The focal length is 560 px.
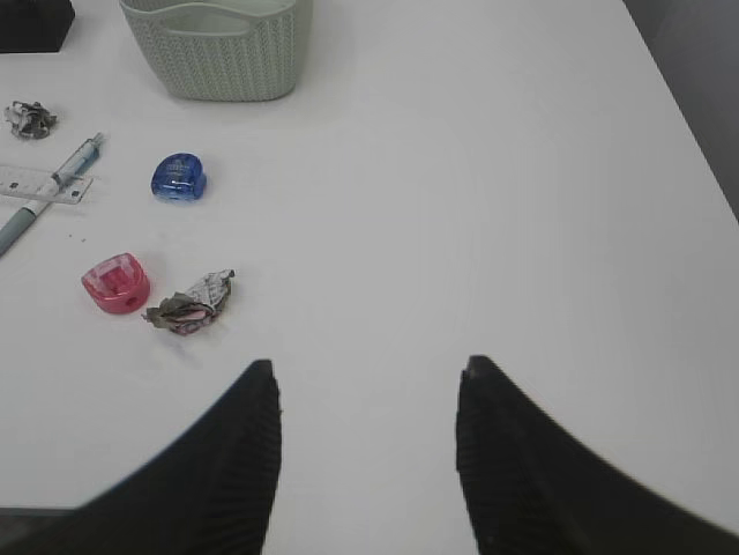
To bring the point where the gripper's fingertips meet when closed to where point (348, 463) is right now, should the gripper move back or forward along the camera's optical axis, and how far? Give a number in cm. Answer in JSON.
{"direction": "forward", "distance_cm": 21.2}

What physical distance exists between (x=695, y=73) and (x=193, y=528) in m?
0.73

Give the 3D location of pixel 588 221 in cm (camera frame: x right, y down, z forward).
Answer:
(17.1, -2.7, 45.0)

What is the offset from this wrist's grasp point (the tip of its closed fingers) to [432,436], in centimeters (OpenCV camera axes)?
(3.8, 8.4, 22.3)

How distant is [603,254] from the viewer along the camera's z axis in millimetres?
430

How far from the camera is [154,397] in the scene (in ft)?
1.16

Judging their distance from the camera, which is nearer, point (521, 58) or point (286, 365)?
point (286, 365)

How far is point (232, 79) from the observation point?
498mm

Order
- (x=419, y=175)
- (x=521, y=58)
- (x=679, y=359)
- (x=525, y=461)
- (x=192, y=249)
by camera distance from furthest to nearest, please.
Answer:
(x=521, y=58) > (x=419, y=175) > (x=192, y=249) > (x=679, y=359) > (x=525, y=461)

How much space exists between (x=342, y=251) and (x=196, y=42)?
210mm

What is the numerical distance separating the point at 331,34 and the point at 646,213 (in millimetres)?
360

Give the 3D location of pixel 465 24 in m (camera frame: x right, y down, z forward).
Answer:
(0.102, -0.249, 0.617)

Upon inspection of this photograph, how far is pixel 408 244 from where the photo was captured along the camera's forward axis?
17.05 inches

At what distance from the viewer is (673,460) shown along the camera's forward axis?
339mm

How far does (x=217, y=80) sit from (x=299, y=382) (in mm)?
285

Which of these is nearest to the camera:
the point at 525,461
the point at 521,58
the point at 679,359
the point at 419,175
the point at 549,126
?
the point at 525,461

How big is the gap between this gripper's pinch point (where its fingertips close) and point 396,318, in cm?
27.3

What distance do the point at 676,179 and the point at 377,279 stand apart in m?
0.27

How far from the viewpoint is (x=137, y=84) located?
542 mm

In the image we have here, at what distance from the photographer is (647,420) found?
35.4 centimetres

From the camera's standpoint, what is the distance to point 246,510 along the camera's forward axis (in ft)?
0.30

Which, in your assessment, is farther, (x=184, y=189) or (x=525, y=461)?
(x=184, y=189)

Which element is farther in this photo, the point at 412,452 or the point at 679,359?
the point at 679,359

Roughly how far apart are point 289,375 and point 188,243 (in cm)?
13.6

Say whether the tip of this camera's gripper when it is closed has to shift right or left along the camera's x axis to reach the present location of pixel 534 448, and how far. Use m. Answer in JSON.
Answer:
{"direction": "right", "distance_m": 0.025}

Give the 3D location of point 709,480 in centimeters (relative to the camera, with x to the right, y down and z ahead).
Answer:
(19.7, 13.1, 33.3)

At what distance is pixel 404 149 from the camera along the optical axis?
497 mm
